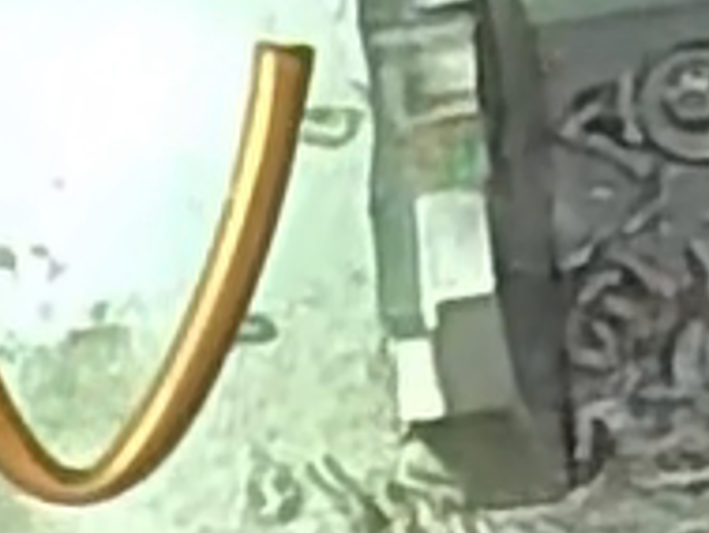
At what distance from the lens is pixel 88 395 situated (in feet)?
0.829

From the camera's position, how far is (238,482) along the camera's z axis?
0.807ft

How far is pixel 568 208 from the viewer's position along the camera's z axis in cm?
24.5

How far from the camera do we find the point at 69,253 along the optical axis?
259 mm

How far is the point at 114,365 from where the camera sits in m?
0.254

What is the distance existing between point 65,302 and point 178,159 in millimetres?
19

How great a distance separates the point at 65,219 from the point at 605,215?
2.27 inches

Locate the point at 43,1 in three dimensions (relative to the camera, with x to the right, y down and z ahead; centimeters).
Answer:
(-3.3, -2.9, 26.8)

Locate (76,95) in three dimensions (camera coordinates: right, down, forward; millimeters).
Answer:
(-29, -18, 263)

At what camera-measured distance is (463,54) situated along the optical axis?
210 mm

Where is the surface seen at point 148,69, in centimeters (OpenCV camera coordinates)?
(-2.2, -2.1, 26.3)

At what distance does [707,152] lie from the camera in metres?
0.242

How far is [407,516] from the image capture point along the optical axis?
240 millimetres

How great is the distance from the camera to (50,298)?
0.843 ft
